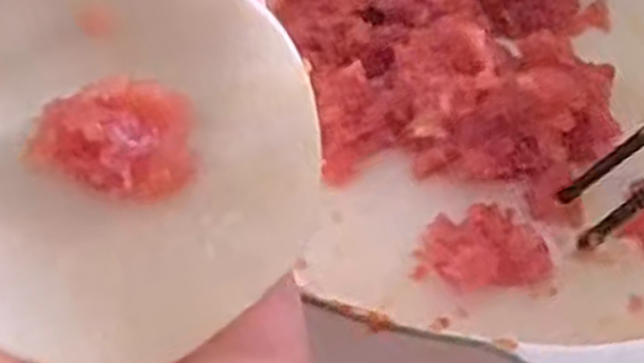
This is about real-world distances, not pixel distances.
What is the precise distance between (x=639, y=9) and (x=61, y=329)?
245 millimetres

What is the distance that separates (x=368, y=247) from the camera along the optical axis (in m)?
0.284

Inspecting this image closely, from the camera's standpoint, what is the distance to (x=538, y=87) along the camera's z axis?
0.280 m

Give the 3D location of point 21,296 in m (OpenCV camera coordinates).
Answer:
(-0.046, 0.018, 0.156)

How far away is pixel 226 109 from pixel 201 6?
20 millimetres

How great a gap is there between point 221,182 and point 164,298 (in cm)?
2.1

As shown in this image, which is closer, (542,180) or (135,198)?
(135,198)

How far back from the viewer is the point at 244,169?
6.62 inches

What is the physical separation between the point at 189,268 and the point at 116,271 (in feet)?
0.038

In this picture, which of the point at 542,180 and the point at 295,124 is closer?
the point at 295,124

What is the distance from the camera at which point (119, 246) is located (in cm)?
16.4

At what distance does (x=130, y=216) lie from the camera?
6.54 inches

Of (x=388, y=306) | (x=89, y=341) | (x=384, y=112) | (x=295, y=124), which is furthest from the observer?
(x=384, y=112)

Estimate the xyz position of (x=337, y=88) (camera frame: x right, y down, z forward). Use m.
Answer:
(0.005, -0.029, 0.299)

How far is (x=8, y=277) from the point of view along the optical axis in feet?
0.518

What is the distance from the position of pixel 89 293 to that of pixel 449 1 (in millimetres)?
191

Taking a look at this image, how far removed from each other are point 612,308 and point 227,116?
0.143m

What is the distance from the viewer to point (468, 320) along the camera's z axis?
0.270 metres

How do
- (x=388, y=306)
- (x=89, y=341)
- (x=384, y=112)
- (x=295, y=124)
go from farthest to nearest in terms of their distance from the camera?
1. (x=384, y=112)
2. (x=388, y=306)
3. (x=295, y=124)
4. (x=89, y=341)

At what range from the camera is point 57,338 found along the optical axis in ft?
0.502

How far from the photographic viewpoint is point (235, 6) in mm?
178

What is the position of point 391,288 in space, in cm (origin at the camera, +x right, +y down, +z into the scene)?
(2.0, 3.0, 27.5)

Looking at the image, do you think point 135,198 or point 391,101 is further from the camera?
point 391,101
